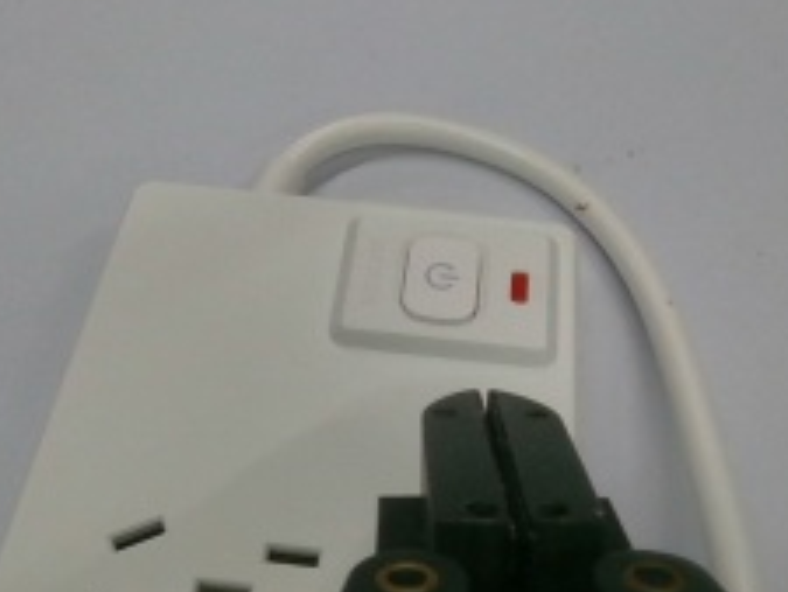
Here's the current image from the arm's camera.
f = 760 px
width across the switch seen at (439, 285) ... 0.5 in
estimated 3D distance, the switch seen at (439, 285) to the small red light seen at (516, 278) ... 0.6 in
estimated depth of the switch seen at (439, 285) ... 5.3 in
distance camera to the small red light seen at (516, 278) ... 5.3 in
